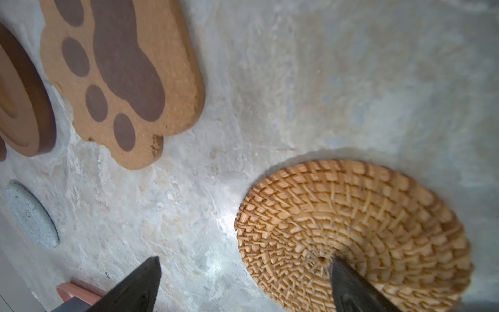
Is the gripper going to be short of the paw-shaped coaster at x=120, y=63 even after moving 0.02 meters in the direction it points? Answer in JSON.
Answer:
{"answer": true}
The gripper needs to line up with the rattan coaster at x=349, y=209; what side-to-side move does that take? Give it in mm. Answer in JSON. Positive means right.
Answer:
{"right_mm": 51}
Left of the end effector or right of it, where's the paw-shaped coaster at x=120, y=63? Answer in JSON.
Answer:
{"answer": "left"}
